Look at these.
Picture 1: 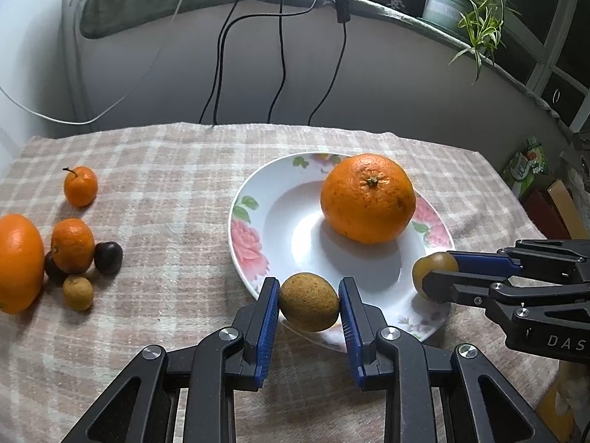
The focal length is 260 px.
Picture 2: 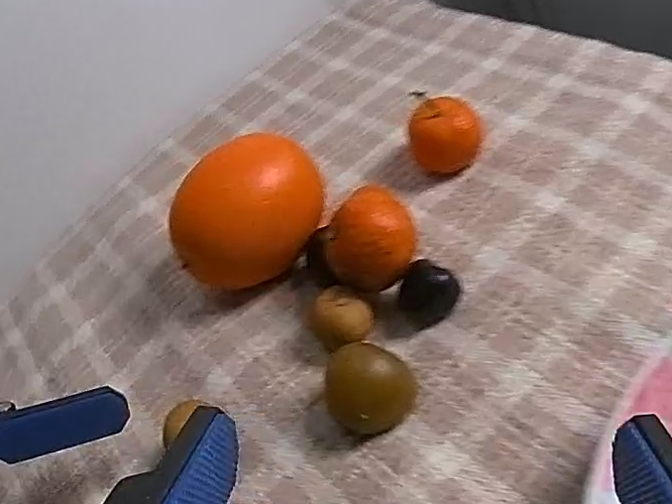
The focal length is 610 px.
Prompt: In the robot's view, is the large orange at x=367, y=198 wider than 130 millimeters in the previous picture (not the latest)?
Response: no

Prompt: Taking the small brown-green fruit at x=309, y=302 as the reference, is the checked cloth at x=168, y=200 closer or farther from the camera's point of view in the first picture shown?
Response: farther

